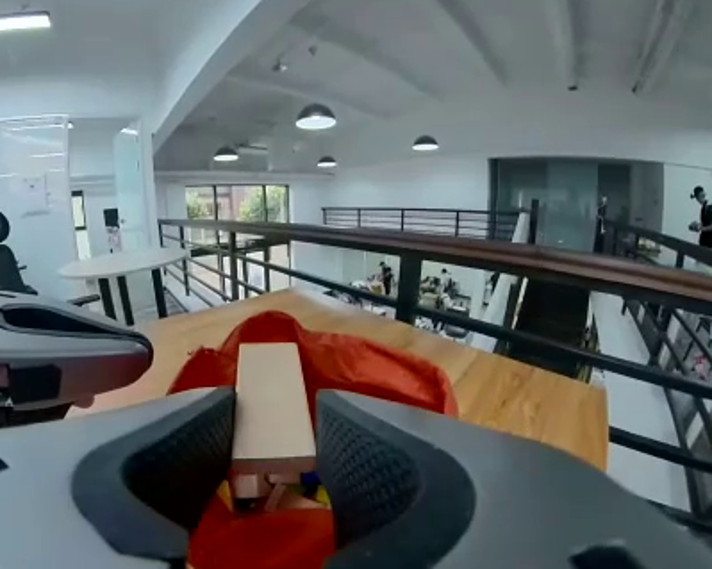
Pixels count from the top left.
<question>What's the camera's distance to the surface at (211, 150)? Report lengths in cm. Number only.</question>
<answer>552.0</answer>
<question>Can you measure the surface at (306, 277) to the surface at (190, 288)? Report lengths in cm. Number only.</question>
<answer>228.6</answer>
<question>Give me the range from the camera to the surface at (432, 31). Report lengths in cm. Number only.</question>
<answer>317.0</answer>
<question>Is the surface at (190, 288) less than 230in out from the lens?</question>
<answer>yes</answer>
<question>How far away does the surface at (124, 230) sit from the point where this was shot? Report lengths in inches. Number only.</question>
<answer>118.7</answer>
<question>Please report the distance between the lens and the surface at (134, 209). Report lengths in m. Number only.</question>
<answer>2.805</answer>
